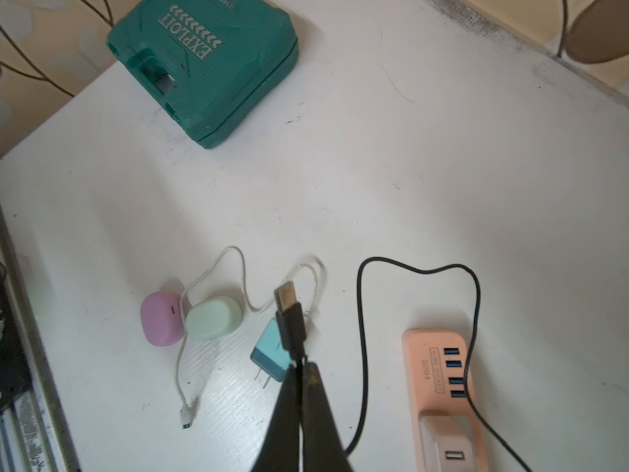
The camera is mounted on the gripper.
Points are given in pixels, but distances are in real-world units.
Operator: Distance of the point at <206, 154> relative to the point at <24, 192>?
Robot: That's roughly 32.1 centimetres.
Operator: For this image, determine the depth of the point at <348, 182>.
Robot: It's 32.6 centimetres away.
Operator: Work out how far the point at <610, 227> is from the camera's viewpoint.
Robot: That's 28.0 centimetres.
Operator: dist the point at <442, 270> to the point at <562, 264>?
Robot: Estimated: 11.0 centimetres.
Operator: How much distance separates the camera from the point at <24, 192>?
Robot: Estimated at 39.5 centimetres.
